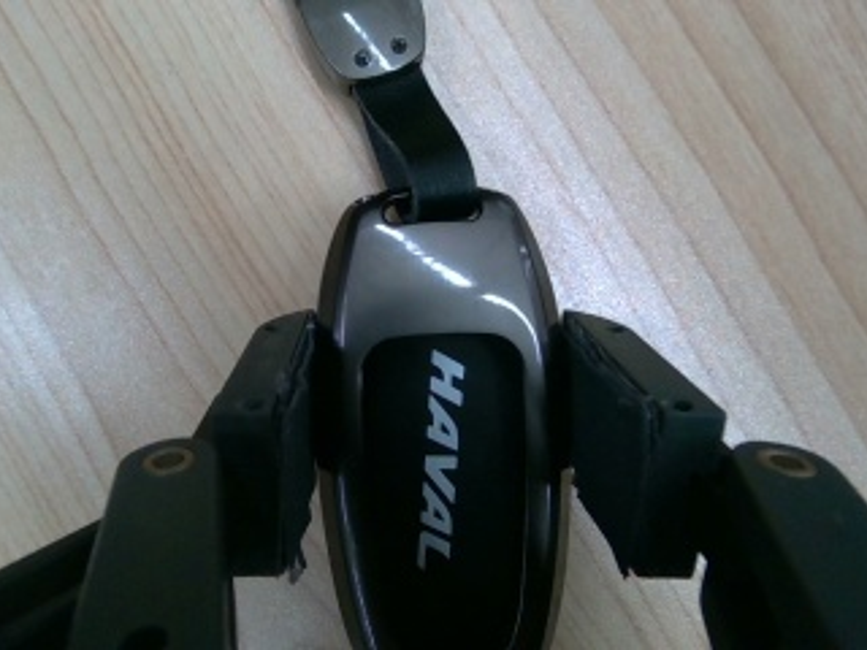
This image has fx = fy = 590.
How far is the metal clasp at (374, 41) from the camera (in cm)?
8.7
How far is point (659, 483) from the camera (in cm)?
6.8
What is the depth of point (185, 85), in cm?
11.1
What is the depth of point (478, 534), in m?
0.083
